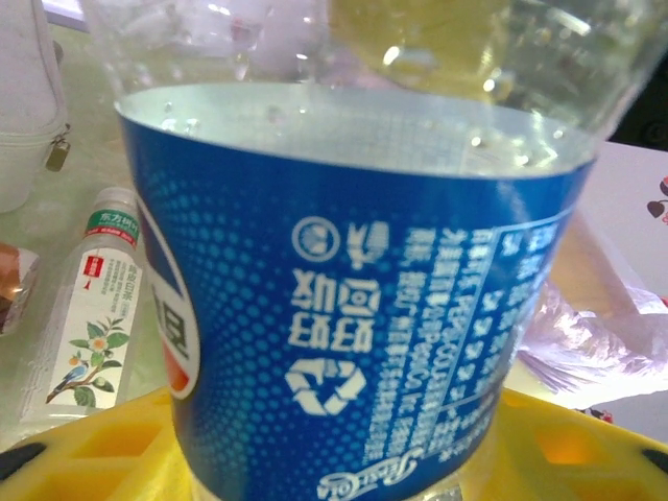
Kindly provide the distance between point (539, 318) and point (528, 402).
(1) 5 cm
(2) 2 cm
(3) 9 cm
(3)
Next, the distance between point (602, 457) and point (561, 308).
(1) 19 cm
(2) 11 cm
(2)
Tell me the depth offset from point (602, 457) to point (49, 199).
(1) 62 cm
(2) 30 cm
(2)
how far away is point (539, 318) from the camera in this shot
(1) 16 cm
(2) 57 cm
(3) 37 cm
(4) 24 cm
(1)
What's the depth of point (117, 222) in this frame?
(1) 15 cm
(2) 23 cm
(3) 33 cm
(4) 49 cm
(3)
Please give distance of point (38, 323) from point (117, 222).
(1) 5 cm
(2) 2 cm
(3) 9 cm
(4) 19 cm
(3)
